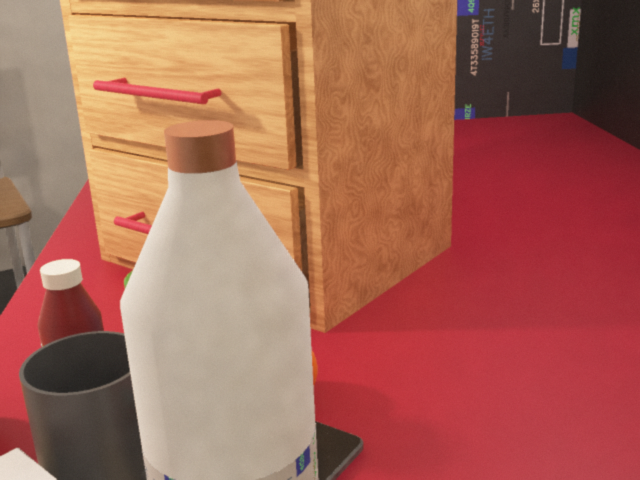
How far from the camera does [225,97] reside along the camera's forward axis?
76.0cm

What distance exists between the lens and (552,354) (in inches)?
29.19

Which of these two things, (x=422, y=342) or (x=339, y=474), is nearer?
(x=339, y=474)

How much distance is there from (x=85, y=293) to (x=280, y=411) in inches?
12.45

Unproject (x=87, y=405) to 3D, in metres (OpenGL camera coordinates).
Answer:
(-0.155, -0.110, -0.512)

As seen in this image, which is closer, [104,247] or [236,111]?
[236,111]

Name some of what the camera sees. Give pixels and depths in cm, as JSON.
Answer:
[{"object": "bottle", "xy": [218, 327], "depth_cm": 32.3}]

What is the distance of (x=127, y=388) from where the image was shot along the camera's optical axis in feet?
1.727

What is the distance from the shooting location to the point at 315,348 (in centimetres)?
77.0

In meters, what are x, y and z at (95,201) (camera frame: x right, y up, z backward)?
(-0.284, 0.049, -0.973)

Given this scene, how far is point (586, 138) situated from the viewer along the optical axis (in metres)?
1.460

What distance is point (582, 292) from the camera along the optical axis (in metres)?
0.861

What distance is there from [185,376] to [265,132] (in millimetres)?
443

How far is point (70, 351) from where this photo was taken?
583 millimetres

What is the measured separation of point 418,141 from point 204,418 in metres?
0.595

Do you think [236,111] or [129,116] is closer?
[236,111]

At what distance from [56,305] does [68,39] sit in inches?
16.68

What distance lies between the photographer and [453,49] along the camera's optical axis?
0.901 metres
